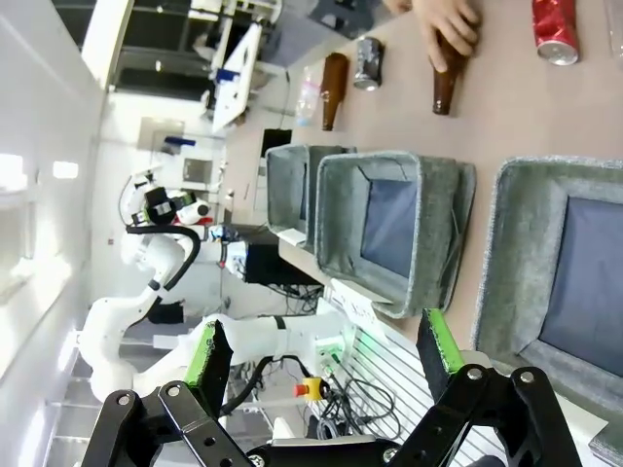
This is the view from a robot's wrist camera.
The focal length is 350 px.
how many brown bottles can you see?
two brown bottles

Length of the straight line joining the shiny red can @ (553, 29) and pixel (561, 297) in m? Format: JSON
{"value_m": 0.294}

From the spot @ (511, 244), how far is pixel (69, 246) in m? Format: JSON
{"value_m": 4.924}

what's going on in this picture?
a gripper with green-edged fingers faces a table holding grey fabric bins, bottles and cans, with someone's hand on a bottle and a white robot arm in the lab behind.

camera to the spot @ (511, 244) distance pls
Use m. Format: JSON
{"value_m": 0.331}

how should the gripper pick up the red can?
close the jaws gently around the sides of its body so the thin metal doesn't get crushed.

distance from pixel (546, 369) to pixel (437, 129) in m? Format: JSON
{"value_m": 0.381}

